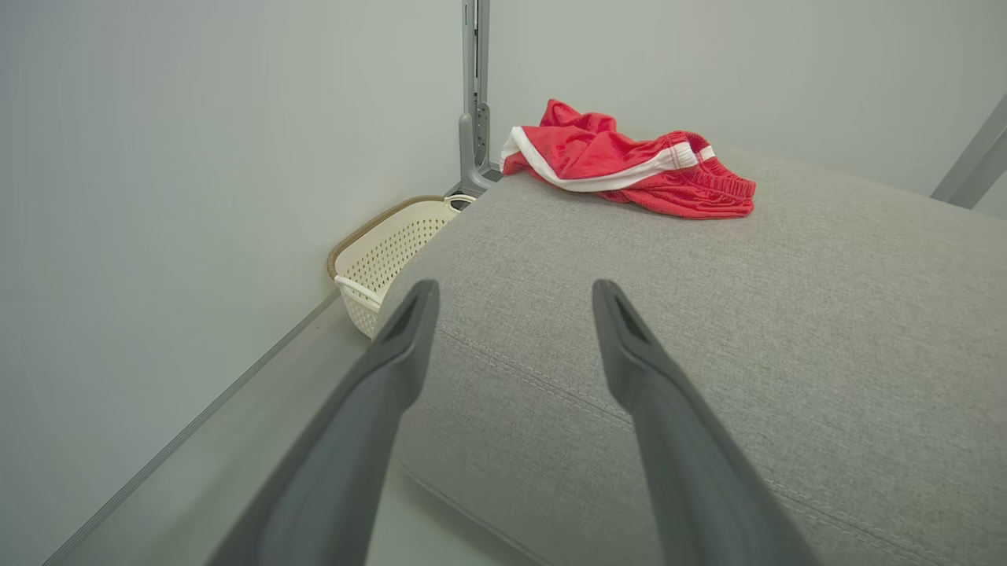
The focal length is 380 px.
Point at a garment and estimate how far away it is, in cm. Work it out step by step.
Position in the image: (662, 174)
Endpoints: (510, 133), (753, 191)
Apparent size = sqrt((753 - 510)**2 + (191 - 133)**2) = 250 px
Physical size ~ 26.1 cm
Depth = focal length * physical size / apparent size = 380 * 26.1 / 250 = 39.7 cm
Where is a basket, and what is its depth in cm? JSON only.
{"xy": [368, 258], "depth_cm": 69.8}
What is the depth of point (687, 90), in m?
0.778
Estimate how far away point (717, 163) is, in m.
0.432
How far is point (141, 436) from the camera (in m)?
0.425
